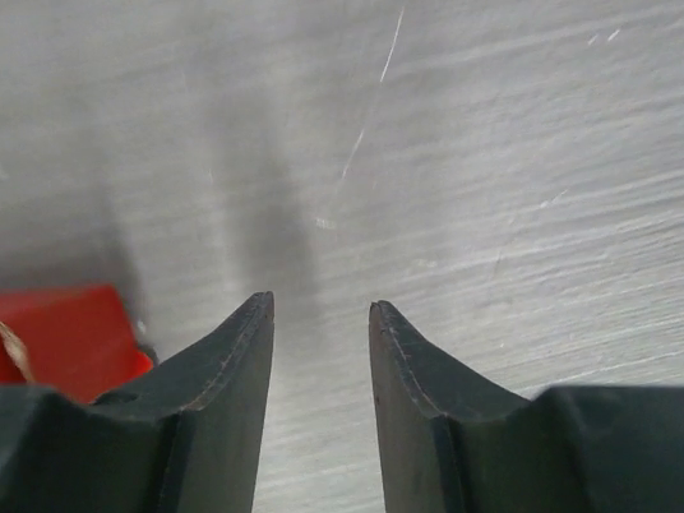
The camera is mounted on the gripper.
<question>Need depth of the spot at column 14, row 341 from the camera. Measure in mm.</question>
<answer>Looks like 144 millimeters.</answer>
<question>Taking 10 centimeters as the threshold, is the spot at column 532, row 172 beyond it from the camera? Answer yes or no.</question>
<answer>yes</answer>
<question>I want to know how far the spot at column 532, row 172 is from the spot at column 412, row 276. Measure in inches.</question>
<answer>My estimate is 2.8 inches.</answer>
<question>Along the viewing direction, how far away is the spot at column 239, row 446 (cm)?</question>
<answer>Maybe 9.8 centimeters.</answer>
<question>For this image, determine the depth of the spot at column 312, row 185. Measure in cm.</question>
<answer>It's 21.9 centimeters away.</answer>
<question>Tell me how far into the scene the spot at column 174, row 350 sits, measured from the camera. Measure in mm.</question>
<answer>Estimated at 227 millimeters.</answer>
